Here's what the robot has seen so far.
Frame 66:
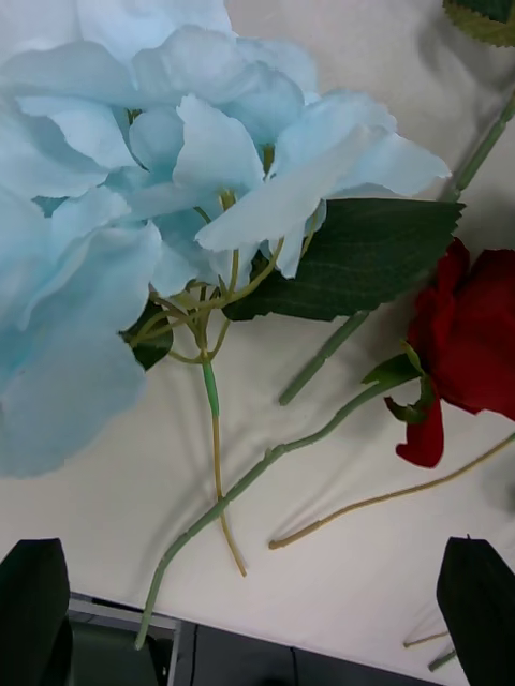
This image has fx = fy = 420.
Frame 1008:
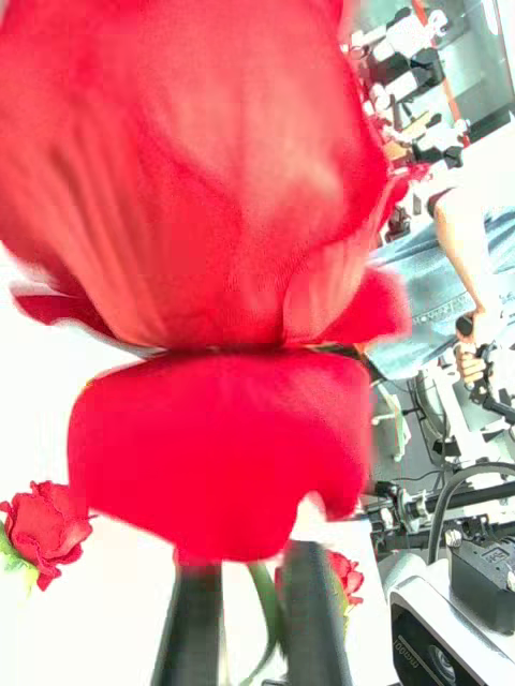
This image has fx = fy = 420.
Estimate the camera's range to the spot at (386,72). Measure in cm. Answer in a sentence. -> I'd say 223.8 cm.
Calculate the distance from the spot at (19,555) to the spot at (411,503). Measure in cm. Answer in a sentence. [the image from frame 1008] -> I'd say 92.9 cm.
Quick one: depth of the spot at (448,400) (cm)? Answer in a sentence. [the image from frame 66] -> That's 18.7 cm.
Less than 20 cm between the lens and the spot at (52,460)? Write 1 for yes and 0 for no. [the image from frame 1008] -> 0
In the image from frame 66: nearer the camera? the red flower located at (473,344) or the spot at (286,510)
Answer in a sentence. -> The red flower located at (473,344) is closer to the camera.
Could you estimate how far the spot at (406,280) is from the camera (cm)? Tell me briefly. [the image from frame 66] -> Around 15.2 cm.
